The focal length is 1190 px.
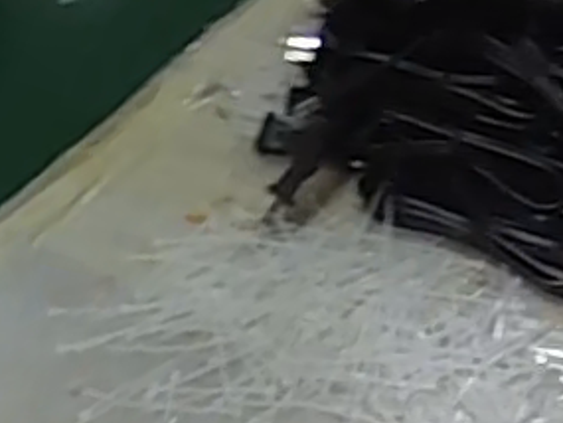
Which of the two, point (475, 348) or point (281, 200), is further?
point (281, 200)

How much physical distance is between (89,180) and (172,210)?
57 mm

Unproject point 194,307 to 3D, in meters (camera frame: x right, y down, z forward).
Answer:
(-0.045, 0.050, 0.632)

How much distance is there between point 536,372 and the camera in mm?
601

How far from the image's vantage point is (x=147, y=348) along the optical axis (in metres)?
0.62

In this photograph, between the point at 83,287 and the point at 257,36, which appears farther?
the point at 257,36

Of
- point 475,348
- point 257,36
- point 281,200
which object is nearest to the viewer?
point 475,348

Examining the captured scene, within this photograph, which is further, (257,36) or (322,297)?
(257,36)

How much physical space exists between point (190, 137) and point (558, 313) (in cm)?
25.3

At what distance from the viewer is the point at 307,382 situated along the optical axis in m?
0.59

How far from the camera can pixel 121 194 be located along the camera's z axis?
0.69 meters

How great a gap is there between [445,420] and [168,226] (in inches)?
7.80

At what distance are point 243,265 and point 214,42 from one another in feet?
0.69

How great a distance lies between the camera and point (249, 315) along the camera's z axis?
2.061 feet

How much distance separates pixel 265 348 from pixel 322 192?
12.0 cm

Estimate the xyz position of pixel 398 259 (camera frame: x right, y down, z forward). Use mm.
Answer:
(64, 27, 655)

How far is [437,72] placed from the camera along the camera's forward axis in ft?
2.24

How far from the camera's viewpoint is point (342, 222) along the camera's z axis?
0.68m

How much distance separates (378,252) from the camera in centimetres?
65.9

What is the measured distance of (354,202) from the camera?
692 millimetres

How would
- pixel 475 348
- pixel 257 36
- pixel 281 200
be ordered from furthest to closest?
pixel 257 36 > pixel 281 200 > pixel 475 348

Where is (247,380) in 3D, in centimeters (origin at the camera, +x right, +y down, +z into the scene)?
(-1.6, 8.4, 59.9)
